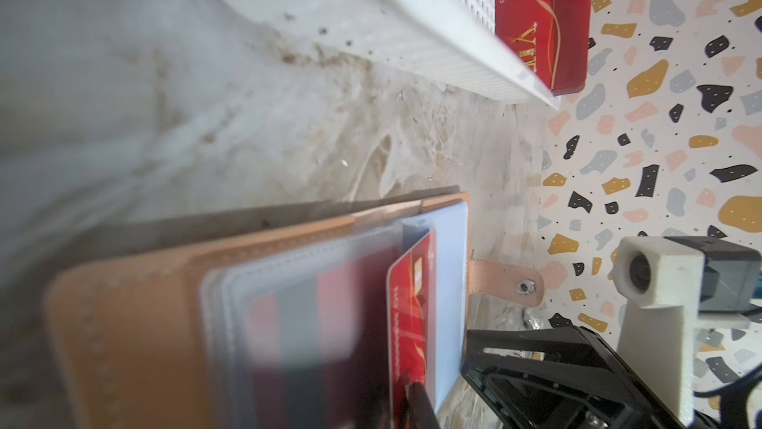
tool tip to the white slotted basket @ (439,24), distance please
~96mm.
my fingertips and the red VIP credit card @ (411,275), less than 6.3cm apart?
Yes.
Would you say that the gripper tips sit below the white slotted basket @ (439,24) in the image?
Yes.
